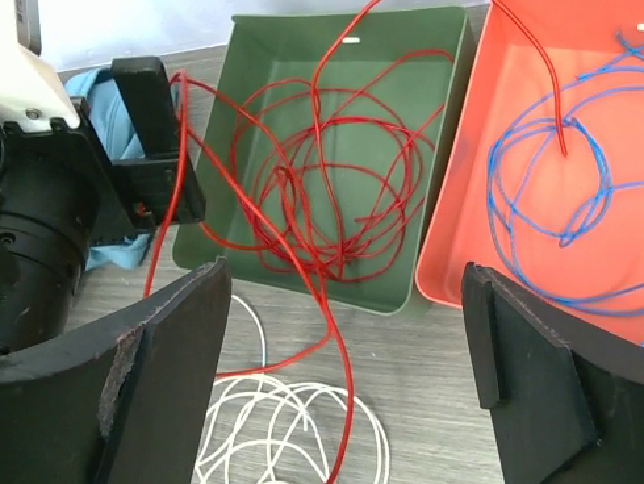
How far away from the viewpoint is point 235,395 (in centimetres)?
39.5

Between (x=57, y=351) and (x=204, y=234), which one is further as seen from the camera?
(x=204, y=234)

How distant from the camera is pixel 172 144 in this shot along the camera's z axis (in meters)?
0.270

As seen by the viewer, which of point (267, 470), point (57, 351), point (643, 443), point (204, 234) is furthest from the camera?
point (204, 234)

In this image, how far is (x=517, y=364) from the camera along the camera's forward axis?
0.351ft

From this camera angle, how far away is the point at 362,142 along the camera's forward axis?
394 millimetres

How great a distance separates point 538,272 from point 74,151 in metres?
0.269

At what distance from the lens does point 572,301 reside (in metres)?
0.307

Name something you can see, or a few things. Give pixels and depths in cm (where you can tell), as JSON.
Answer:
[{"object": "red cable", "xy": [329, 179]}, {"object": "blue cable", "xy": [603, 176]}, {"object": "green tray", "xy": [430, 120]}, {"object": "orange tray", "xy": [590, 87], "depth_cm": 32.5}]

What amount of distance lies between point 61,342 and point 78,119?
0.548ft

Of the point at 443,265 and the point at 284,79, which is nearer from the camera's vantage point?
the point at 443,265

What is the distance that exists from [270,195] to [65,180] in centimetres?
19.9

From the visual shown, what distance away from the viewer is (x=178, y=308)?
0.112 metres

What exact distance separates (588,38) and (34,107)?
318 mm

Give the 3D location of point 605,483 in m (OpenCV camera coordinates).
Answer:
(0.039, 0.034, 0.070)

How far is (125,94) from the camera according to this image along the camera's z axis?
0.246 meters

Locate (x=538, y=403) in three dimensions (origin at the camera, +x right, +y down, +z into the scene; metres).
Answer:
(0.040, 0.030, 0.095)

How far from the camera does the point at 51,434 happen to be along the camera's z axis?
6.9cm
